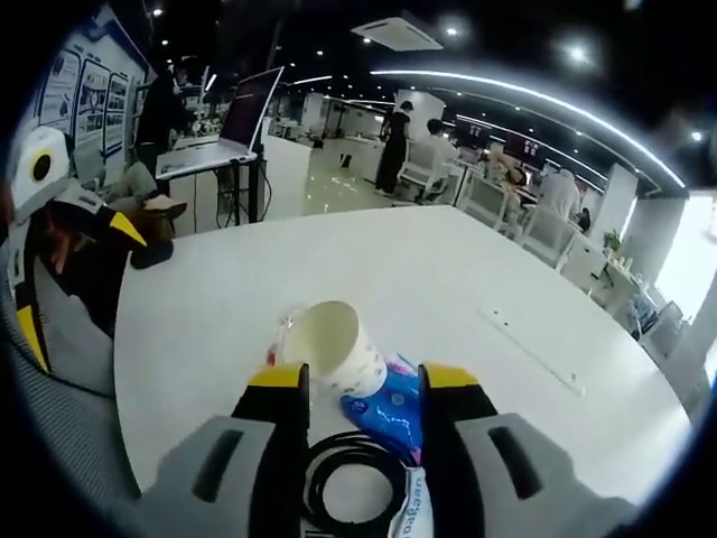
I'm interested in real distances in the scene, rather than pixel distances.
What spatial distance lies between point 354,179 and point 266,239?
406.8 cm

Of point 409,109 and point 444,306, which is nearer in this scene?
point 444,306

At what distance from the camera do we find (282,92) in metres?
4.552

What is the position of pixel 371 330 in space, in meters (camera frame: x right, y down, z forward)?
(0.013, 0.093, 0.323)

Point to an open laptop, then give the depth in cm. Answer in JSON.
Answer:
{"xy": [249, 112], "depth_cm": 48.7}

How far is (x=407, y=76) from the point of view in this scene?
431.8 cm

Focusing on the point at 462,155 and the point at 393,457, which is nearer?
the point at 393,457

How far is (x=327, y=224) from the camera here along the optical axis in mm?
575

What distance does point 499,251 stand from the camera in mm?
695

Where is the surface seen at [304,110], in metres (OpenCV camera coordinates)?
(-1.482, -3.913, 4.973)

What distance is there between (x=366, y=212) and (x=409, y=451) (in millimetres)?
634

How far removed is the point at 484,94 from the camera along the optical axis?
361.8cm

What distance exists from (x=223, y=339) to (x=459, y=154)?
3676 millimetres

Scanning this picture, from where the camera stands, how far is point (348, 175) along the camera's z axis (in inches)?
174.52

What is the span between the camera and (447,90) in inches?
167.29

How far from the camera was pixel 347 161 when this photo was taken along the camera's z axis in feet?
15.800

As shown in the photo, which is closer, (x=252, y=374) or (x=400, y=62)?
(x=252, y=374)

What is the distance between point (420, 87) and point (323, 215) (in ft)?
19.633
